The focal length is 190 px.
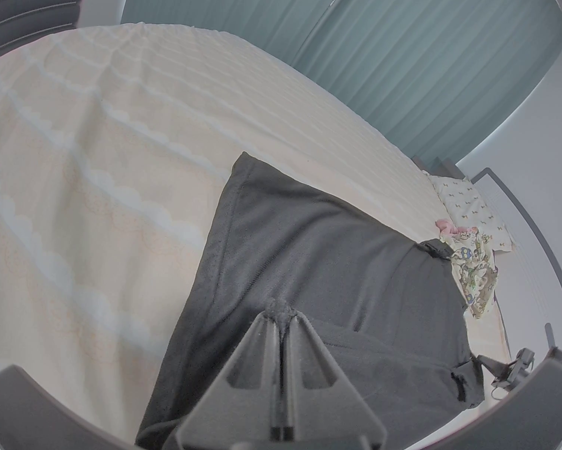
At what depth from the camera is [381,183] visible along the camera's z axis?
1.504 feet

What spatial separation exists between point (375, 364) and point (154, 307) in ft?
0.620

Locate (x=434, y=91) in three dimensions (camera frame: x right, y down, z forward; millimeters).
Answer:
(1168, -990, 1015)

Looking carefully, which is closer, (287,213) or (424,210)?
(287,213)

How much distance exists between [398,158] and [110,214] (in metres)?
1.124

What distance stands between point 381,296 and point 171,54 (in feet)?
1.955

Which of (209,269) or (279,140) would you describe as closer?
(209,269)

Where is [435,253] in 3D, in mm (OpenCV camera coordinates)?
(361, 71, 379)

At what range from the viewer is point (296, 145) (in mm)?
312

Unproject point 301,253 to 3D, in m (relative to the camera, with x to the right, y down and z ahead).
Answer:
(0.019, 0.027, 0.182)

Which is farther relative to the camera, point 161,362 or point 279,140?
point 279,140

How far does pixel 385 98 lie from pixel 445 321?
1.519 meters

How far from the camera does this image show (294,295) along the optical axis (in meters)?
0.153

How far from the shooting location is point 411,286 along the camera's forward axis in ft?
0.870

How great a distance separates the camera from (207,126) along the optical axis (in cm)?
21.9

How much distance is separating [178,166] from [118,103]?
129 mm

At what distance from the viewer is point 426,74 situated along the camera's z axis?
94.6 centimetres

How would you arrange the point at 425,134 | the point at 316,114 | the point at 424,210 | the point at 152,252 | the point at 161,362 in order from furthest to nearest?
the point at 425,134, the point at 424,210, the point at 316,114, the point at 152,252, the point at 161,362

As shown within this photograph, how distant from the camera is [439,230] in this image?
1.890ft

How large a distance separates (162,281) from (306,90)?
2.612 ft

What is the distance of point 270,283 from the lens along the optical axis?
14.8 cm

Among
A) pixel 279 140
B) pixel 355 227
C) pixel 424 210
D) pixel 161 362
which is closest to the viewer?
pixel 161 362

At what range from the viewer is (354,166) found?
1.353 feet
